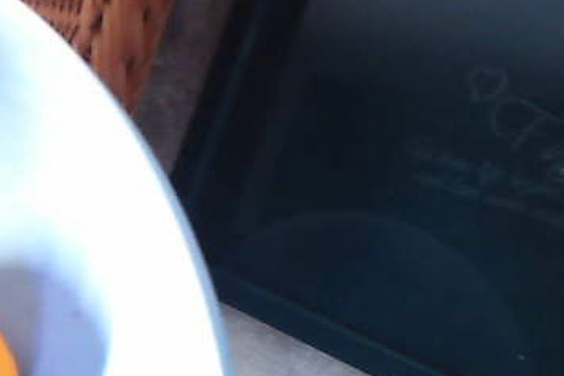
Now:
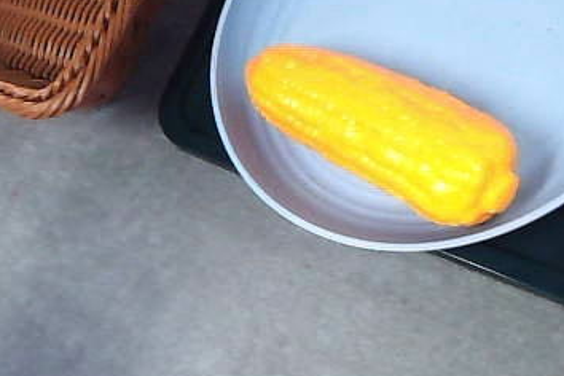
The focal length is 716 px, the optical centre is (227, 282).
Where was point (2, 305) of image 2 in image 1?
out of view
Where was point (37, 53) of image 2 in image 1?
hidden
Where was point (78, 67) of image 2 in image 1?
hidden
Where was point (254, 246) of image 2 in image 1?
out of view
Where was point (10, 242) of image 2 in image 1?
out of view
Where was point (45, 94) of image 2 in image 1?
out of view
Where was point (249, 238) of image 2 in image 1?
out of view
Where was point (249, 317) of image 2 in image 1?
out of view
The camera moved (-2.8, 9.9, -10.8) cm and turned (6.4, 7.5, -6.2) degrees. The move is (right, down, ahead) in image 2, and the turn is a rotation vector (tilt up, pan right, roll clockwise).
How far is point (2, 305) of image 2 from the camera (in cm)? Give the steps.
Match in image 1: out of view, so can't triangulate
Depth ≈ 40.7 cm
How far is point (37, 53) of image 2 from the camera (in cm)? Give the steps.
Match in image 1: hidden, so can't triangulate
Depth ≈ 43.2 cm
